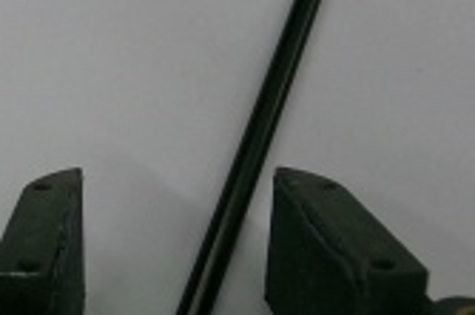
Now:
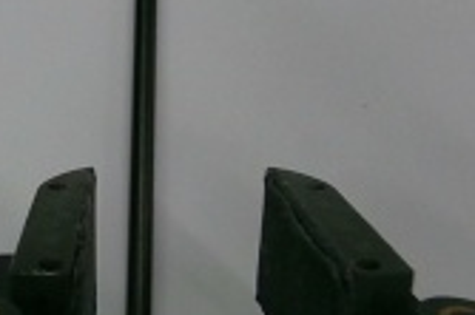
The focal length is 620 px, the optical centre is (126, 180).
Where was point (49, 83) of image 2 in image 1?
[47, 74]
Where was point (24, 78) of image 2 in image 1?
[17, 70]
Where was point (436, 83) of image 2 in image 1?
out of view
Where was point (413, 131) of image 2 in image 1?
out of view
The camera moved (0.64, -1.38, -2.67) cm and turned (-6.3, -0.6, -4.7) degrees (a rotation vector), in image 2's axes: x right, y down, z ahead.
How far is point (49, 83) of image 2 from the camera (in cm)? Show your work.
Same point in image 1: (47, 74)
Lens distortion: small
Without the rotation = (47, 74) rotated by (6.3, 0.6, 4.7) degrees = (64, -4)
Disparity in y = -4 - 83 = -87 px
Pixels from centre = -4 - 180 = -184 px
Depth = (focal length * move down - pixels from centre * move ahead) / disparity = (620 * (-1.38) - (-184) * (-2.67)) / (-87) = (-855.6 - 491.28) / (-87) = -1346.88 / (-87) = 15.5 cm
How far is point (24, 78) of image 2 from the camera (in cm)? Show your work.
Same point in image 1: (17, 70)
Lens distortion: small
Without the rotation = (17, 70) rotated by (6.3, 0.6, 4.7) degrees = (33, -10)
Disparity in y = -10 - 78 = -88 px
Pixels from centre = -10 - 180 = -190 px
Depth = (focal length * move down - pixels from centre * move ahead) / disparity = (620 * (-1.38) - (-190) * (-2.67)) / (-88) = (-855.6 - 507.3) / (-88) = -1362.9 / (-88) = 15.5 cm
